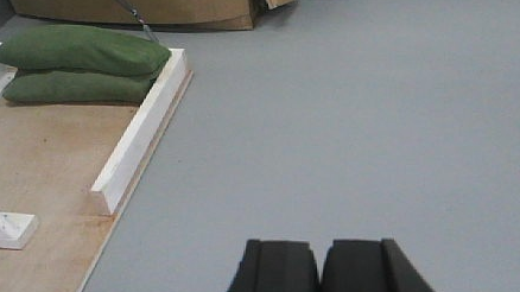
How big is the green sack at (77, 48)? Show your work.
True size ≈ 46.5 cm
Edge pixels: (2, 44), (169, 55)
Size in the image = √((169 − 2)² + (55 − 44)²) = 167 px
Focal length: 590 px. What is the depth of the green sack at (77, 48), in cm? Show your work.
Depth = focal length × true size ÷ size in the image = 590 × 46.5 ÷ 167 = 164.3 cm
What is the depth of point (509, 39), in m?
2.05
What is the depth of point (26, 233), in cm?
131.7
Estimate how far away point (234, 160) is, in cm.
155.6
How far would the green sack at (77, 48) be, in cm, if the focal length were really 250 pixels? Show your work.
Depth = focal length × true size ÷ size in the image = 250 × 46.5 ÷ 167 = 69.6 cm
